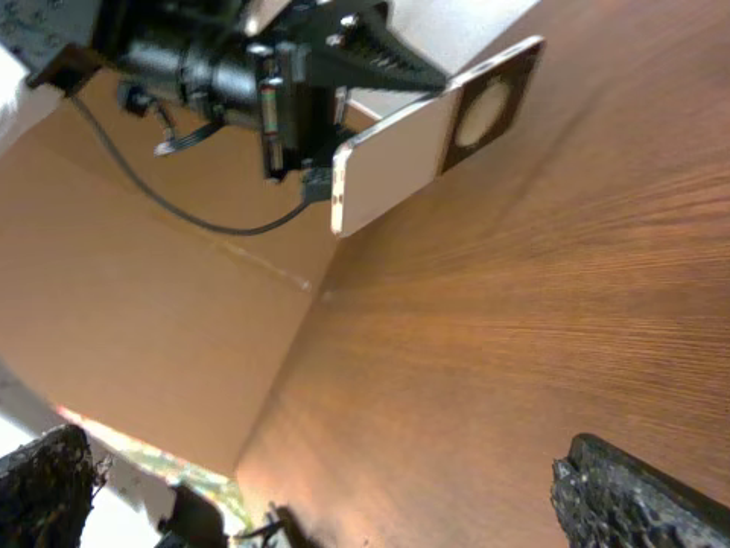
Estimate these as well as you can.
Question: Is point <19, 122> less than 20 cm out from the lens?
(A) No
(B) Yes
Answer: (A) No

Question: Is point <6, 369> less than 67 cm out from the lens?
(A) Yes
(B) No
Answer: (A) Yes

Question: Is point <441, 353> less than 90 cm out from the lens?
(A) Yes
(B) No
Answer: (A) Yes

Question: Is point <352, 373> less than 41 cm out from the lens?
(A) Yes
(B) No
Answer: (B) No

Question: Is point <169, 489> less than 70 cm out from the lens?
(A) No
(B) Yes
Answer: (B) Yes

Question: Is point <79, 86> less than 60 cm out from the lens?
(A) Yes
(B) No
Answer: (A) Yes

